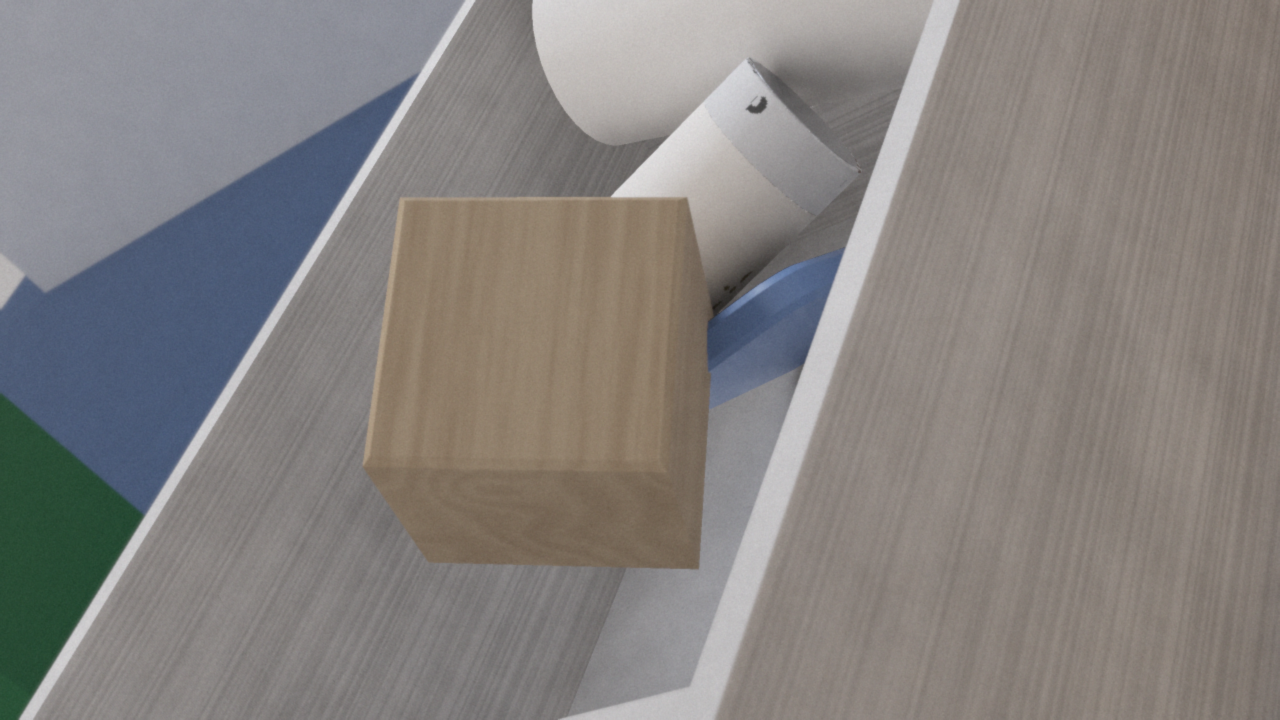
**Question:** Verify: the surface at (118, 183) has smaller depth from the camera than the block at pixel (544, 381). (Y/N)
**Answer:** N

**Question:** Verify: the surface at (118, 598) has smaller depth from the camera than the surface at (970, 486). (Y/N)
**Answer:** N

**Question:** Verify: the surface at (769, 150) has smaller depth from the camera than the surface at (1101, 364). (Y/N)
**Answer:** N

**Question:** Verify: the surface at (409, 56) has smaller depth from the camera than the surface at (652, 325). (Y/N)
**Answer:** N

